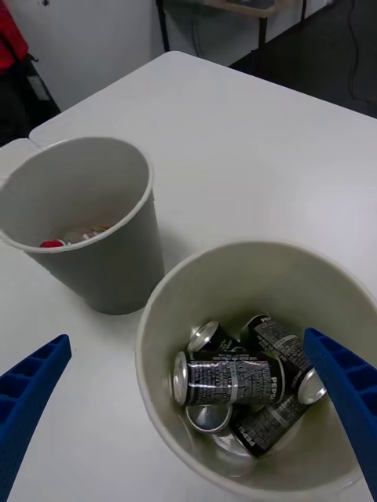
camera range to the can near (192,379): 29.8 cm
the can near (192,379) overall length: 11.3 cm
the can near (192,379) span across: 5.0 cm
